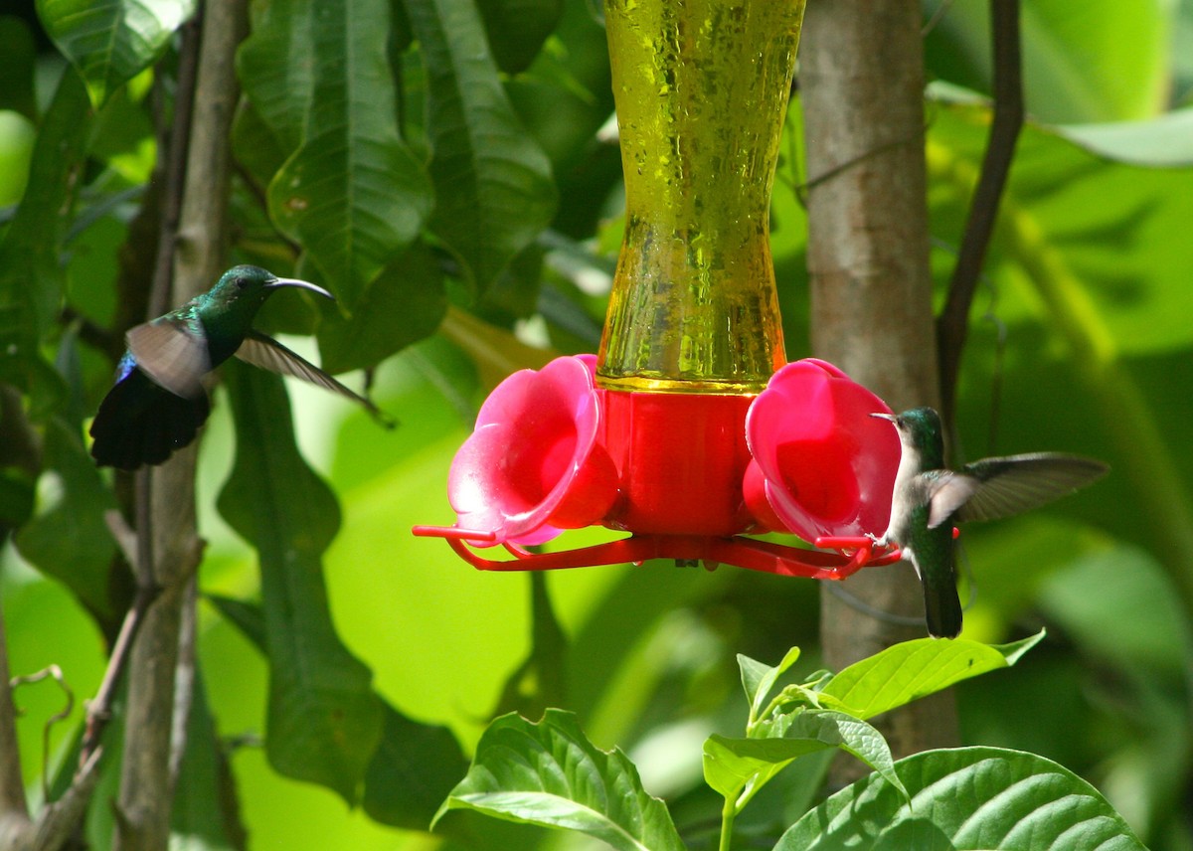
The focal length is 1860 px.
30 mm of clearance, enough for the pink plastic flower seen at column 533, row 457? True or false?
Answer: False
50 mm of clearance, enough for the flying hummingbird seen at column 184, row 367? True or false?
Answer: True
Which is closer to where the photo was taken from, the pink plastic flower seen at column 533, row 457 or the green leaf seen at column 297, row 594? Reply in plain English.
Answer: Between the pink plastic flower seen at column 533, row 457 and the green leaf seen at column 297, row 594, the one more in the foreground is the pink plastic flower.
